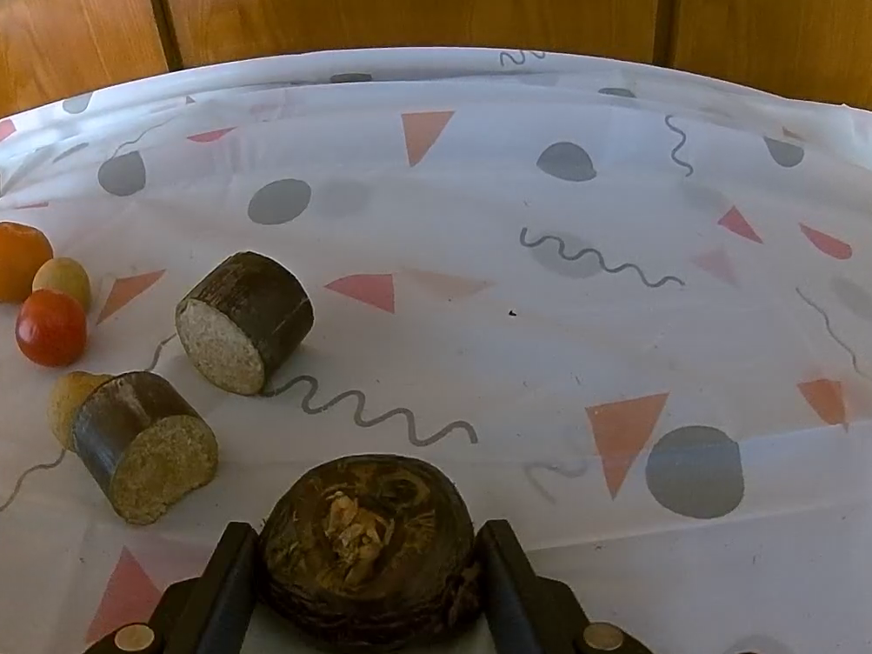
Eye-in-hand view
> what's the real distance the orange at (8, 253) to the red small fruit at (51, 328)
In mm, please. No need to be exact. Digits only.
64
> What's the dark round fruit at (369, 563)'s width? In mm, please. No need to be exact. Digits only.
44
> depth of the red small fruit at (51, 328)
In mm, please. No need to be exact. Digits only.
163
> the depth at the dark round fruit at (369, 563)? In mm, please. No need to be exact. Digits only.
97
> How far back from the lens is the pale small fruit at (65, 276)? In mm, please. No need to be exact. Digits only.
185
